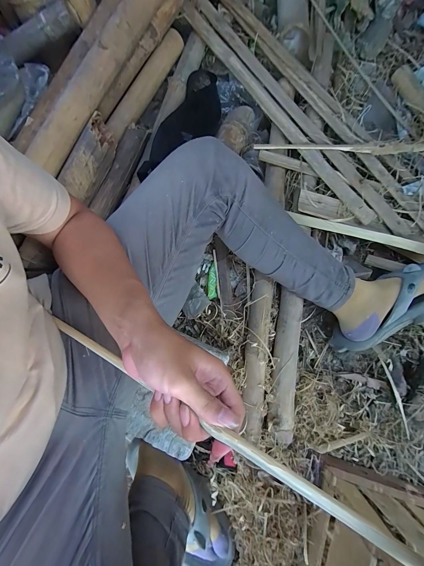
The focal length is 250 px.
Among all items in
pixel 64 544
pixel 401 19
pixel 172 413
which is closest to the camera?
pixel 172 413

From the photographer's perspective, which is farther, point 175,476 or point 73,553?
point 175,476

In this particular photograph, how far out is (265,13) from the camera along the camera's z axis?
652 millimetres

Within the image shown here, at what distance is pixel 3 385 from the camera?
220mm

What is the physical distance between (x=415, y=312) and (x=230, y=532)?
21.91 inches

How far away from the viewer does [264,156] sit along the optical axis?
56.7 centimetres

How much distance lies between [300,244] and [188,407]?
35.7cm

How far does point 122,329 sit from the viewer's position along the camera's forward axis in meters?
0.25

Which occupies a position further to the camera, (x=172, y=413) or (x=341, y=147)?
(x=341, y=147)

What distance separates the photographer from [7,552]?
9.82 inches

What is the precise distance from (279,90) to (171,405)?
707 millimetres

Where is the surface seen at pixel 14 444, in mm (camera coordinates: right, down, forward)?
(-194, 158, 246)

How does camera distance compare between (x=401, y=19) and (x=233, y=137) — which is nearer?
(x=233, y=137)

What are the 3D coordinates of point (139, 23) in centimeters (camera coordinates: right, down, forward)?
(-14.7, -52.6, 50.8)

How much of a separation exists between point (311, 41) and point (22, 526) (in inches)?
39.83

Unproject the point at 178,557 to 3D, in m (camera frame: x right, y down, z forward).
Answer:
(-0.048, 0.392, 0.358)

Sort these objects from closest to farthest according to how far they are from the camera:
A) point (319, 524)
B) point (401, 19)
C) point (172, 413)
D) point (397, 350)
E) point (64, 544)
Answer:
1. point (172, 413)
2. point (64, 544)
3. point (319, 524)
4. point (397, 350)
5. point (401, 19)

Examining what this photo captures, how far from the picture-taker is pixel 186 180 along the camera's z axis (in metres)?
0.38

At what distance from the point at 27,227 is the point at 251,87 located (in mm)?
577

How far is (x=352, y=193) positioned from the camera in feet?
1.83

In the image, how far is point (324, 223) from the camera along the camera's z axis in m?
0.55

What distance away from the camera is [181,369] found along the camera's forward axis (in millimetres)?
210

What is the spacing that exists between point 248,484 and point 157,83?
2.936 ft
